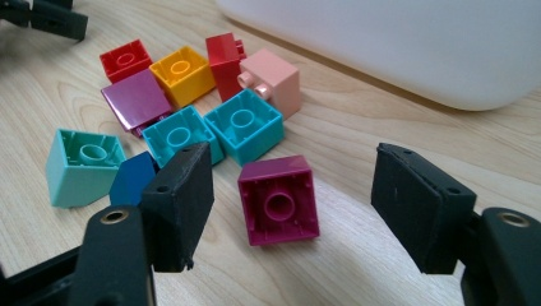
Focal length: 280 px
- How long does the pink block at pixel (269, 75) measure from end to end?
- Maybe 4.1 centimeters.
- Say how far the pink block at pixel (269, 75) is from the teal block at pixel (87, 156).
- About 10.7 centimeters.
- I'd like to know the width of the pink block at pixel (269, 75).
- 2.5 centimeters or so.
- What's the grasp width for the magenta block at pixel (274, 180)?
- About 3.1 centimeters across.
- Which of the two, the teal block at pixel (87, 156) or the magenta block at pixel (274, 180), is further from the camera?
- The farther one is the teal block.
